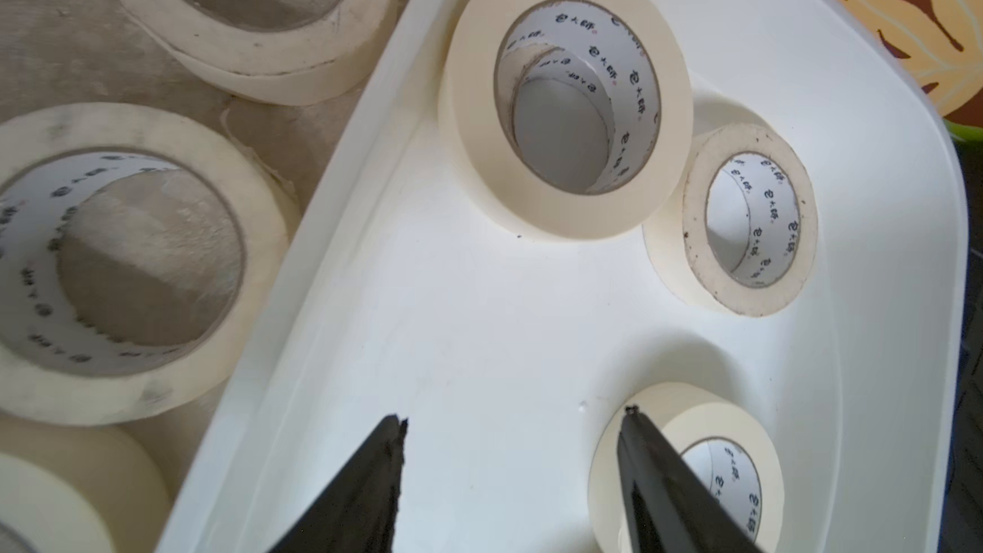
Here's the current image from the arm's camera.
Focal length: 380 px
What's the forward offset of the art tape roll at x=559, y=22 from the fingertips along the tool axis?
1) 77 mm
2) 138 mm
2
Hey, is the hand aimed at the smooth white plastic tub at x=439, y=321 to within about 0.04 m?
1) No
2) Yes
1
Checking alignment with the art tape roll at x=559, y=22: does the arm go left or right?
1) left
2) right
2
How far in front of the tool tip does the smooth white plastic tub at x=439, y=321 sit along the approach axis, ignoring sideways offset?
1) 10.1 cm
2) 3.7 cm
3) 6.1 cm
1
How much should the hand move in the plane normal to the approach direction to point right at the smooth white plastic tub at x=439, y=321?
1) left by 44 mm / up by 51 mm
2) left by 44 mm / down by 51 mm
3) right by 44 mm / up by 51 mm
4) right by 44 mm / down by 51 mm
2
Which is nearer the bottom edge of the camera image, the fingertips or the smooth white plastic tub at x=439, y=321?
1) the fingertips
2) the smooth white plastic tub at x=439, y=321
1
